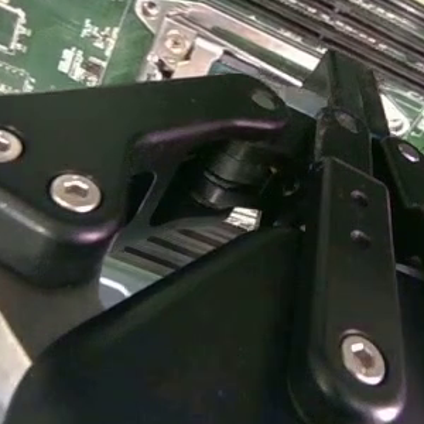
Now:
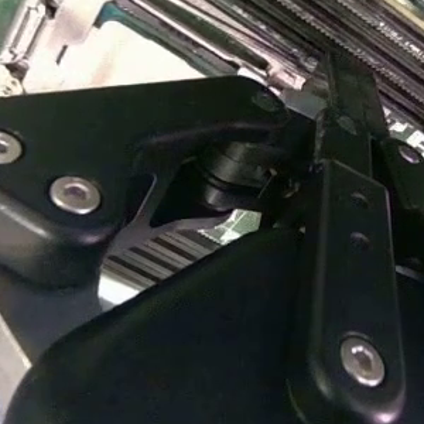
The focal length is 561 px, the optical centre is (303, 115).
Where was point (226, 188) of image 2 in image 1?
on the gripper
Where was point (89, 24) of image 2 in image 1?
hidden
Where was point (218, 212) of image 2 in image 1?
on the gripper
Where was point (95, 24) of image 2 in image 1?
hidden
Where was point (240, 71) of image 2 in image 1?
hidden
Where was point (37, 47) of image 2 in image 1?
hidden
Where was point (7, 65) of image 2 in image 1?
hidden
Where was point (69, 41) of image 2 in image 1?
hidden
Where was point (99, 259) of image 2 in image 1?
on the gripper
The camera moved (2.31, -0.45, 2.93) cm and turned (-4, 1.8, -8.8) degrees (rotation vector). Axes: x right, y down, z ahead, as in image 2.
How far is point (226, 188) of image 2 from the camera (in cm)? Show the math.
Match in image 1: it moves with the camera, so can't triangulate
Depth by eye: about 10.8 cm
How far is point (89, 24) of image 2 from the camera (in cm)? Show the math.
Match in image 1: hidden, so can't triangulate
Depth by eye: about 15.8 cm
